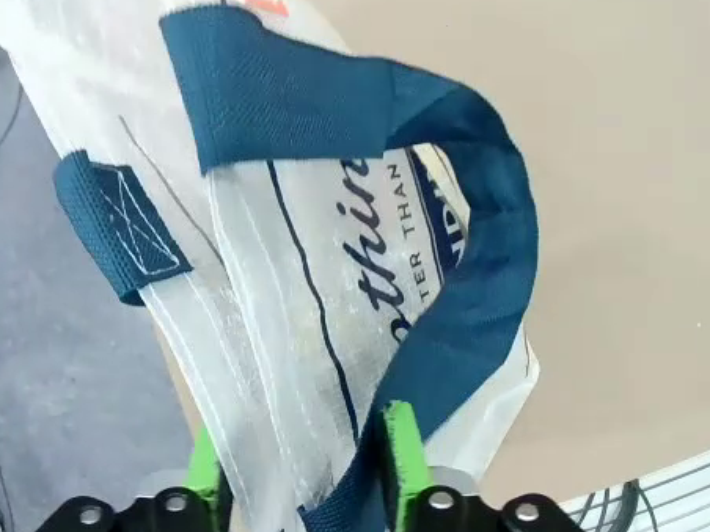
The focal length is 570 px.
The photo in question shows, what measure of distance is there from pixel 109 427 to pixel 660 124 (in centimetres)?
157.2

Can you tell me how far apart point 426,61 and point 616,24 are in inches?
5.87

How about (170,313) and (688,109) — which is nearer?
(170,313)

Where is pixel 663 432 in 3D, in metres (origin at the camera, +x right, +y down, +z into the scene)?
(0.255, 0.135, 0.409)

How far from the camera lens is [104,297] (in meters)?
1.432

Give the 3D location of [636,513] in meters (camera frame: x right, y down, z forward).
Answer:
(0.291, 0.249, 0.494)

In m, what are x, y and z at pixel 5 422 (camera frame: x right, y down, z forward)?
(-1.128, 0.518, 1.562)

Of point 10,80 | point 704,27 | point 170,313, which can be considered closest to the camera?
point 170,313

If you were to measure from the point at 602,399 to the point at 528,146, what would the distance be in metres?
0.201

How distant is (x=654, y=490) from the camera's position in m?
0.489

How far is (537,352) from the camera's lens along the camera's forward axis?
16.03 inches

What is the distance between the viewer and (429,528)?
0.094 m

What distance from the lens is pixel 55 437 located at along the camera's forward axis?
5.050 ft

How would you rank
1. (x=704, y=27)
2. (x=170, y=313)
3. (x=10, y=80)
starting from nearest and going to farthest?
1. (x=170, y=313)
2. (x=704, y=27)
3. (x=10, y=80)

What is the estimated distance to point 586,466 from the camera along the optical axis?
16.45 inches

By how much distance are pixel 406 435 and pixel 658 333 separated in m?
0.354

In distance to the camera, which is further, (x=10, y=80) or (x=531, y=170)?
(x=10, y=80)

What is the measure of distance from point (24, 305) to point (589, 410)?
157.3 centimetres

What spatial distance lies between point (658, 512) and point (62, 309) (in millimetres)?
1503

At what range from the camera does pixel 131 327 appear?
143.2 centimetres

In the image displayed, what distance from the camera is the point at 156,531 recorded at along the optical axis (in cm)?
8.7

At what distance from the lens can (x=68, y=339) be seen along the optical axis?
1.473 meters
